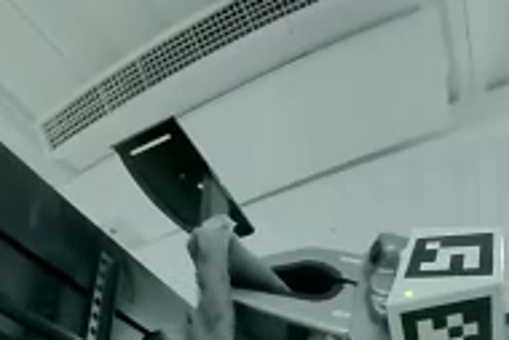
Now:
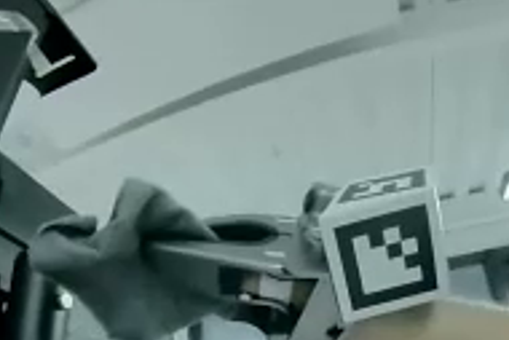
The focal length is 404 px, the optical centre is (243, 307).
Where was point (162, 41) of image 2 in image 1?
[245, 150]
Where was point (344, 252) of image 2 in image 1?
moved
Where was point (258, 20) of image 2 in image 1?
[329, 130]
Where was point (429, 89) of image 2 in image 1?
[474, 167]
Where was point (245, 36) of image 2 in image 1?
[317, 143]
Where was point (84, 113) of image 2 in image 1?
hidden
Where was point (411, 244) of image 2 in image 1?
moved
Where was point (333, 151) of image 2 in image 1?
[387, 226]
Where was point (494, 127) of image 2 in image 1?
out of view
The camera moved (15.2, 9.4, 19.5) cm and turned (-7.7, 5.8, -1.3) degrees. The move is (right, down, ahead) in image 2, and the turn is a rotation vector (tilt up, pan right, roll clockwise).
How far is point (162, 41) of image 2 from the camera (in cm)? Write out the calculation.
Same point in image 1: (245, 150)
Lens distortion: too large to triangulate
Depth by eye ≈ 122.7 cm
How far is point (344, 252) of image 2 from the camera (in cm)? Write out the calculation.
Same point in image 1: it moved, so can't triangulate
Depth by eye ≈ 21.4 cm
